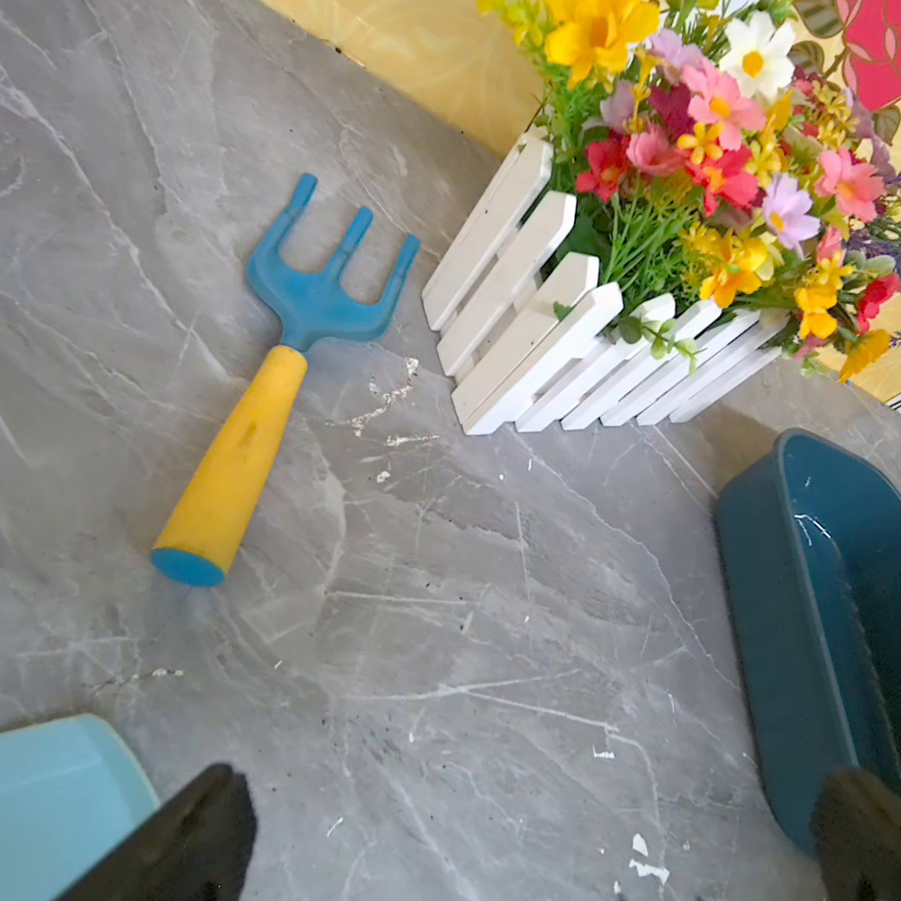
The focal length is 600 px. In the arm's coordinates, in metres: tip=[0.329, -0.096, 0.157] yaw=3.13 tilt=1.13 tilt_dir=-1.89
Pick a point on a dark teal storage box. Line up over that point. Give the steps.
Dark teal storage box: pixel (861, 683)
Going straight down, the gripper lands at: (280, 839)
Gap right in the picture ≈ 0.380 m
Gap up in the picture ≈ 0.096 m
Picture right, in the arm's axes = (cos(yaw), sin(yaw)) = (cos(3.13), sin(3.13)) = (-1.000, 0.012)
Picture up, in the arm's axes = (-sin(yaw), cos(yaw)) = (-0.012, -1.000)
Move = gap right × picture right + gap up × picture up = 0.380 × (-1.000, 0.012) + 0.096 × (-0.012, -1.000) = (-0.381, -0.091) m
Target = tip + move = (0.329, -0.096) + (-0.381, -0.091) = (-0.052, -0.187) m
Distance to move = √((-0.381)² + (-0.091)²) = 0.392 m
Lined up before the move (within 0.02 m)? 0.392 ≥ 0.02, so no
